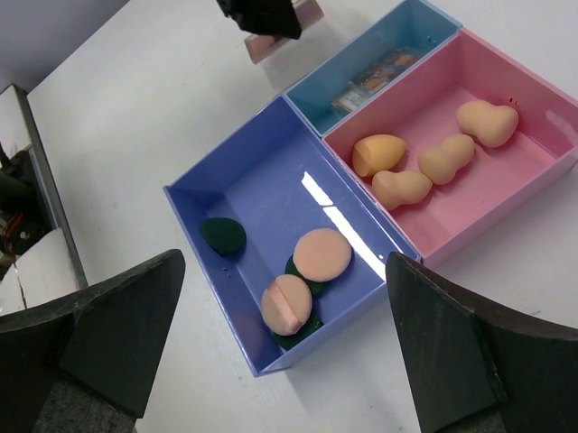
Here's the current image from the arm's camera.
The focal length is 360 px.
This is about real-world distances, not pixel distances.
Length of the straight line joining point (41, 176) and point (393, 31)?
about 22.8 in
Length of the straight line joining point (496, 57) and point (284, 96)?
about 7.8 in
Length of the straight line joining point (280, 263) and point (299, 103)?
about 7.0 in
